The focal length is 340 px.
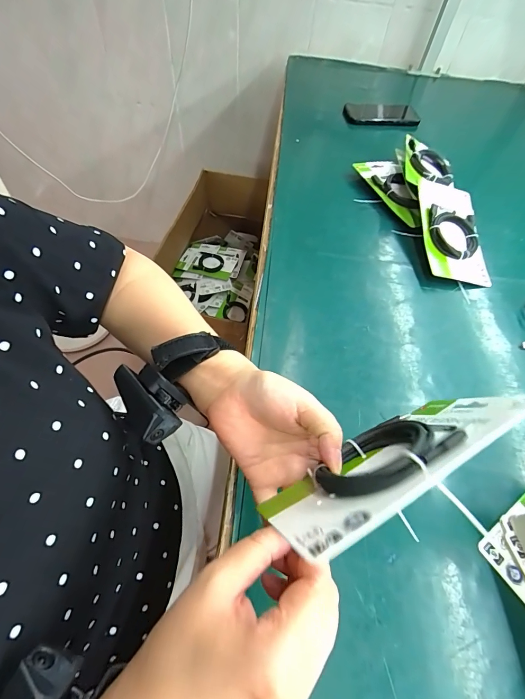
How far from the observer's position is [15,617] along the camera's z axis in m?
0.19

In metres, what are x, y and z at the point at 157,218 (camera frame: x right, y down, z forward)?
(-0.445, -0.557, 1.467)

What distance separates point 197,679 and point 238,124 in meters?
1.32

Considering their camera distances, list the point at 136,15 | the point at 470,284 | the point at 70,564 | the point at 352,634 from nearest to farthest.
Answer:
the point at 70,564 → the point at 352,634 → the point at 470,284 → the point at 136,15

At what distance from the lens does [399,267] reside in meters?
0.51

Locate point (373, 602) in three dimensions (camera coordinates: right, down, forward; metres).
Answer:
(0.091, 0.208, 0.283)

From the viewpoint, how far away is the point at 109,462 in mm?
256

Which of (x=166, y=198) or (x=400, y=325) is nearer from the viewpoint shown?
(x=400, y=325)

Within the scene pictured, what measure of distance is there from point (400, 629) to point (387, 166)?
672 mm

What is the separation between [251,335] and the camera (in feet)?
1.40

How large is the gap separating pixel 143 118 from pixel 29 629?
1.41 m

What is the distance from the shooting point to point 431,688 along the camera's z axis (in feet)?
0.84

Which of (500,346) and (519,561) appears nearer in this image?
(519,561)

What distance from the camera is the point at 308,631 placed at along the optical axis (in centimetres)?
16.5

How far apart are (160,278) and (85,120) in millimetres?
1334

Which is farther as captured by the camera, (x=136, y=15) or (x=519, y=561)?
(x=136, y=15)

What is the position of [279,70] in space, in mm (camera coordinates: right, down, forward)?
(50, -842, 1040)

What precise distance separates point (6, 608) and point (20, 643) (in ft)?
0.09

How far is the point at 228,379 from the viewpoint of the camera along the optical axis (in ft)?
0.89

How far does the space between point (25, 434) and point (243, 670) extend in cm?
16.8

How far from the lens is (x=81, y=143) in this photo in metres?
1.34

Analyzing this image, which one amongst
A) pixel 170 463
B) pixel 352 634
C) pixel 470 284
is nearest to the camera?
pixel 352 634

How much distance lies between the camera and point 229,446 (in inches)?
10.39
